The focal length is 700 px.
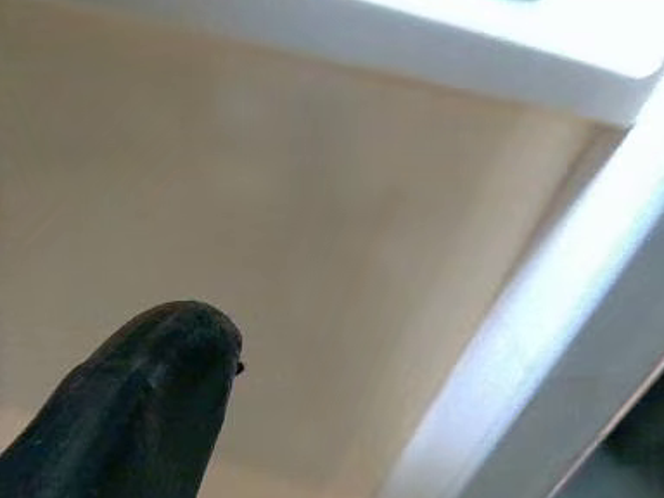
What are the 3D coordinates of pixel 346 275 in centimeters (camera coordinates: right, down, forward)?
(1.0, 1.9, 47.6)

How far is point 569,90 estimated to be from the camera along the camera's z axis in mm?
410

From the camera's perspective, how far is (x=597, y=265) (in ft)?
1.49

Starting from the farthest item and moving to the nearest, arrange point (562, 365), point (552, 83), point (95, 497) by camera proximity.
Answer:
point (562, 365) → point (552, 83) → point (95, 497)

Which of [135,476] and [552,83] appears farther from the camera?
[552,83]

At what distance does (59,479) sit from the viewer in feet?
0.21

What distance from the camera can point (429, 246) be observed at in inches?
18.99

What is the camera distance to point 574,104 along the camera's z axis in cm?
41.8

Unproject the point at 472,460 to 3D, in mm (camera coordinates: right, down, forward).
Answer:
(117, 177, 568)

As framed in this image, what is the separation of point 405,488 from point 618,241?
340 mm

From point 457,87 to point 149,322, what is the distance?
323mm

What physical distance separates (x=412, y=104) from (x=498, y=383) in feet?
0.82

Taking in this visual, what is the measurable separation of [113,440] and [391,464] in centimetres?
65.0

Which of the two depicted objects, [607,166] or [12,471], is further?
[607,166]

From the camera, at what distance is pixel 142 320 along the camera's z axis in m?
0.09

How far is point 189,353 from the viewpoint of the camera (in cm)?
8.8

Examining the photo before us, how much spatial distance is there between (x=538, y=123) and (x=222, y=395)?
37.3cm

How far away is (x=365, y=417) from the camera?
0.62m

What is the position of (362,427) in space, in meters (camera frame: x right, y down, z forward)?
(0.027, 0.163, 0.627)

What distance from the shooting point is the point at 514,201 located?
479 mm

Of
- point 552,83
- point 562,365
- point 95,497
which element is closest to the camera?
point 95,497

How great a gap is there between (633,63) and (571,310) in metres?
0.17
